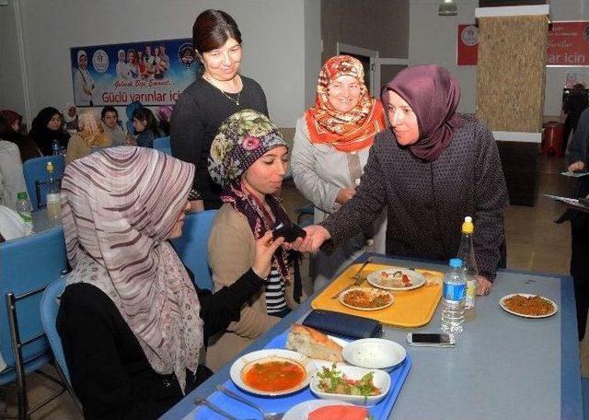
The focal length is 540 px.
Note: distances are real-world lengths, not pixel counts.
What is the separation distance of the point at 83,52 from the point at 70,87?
0.65 m

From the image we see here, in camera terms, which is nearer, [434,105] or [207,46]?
[434,105]

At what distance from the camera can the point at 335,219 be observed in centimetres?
205

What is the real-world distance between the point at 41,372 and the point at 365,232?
1750mm

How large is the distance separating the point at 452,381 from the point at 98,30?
8.03 meters

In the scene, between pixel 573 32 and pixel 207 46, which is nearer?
pixel 207 46

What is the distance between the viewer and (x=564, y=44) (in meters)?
11.1

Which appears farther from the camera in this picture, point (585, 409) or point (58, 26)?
point (58, 26)

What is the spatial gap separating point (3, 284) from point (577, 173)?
2813 mm

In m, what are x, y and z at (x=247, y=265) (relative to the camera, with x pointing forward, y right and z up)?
(1.80, -0.16, -0.19)

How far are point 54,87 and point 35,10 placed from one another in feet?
3.86

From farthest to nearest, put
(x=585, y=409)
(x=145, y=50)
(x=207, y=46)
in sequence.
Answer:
(x=145, y=50) > (x=207, y=46) > (x=585, y=409)

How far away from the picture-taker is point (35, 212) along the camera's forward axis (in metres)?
3.13

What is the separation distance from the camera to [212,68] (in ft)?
8.28

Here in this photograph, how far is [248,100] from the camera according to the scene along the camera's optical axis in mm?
2705

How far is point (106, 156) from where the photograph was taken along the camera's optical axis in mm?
1393

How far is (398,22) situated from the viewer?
10.9m

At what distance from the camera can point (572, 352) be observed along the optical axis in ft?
4.39

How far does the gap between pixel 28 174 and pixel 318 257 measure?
7.50 ft

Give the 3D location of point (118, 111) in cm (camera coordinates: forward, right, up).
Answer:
(820, -269, 150)

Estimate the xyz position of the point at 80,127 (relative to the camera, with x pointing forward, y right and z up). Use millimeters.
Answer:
(5285, -2106, 811)

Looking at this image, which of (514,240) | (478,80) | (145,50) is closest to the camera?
(514,240)

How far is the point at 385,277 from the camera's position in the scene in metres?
1.81
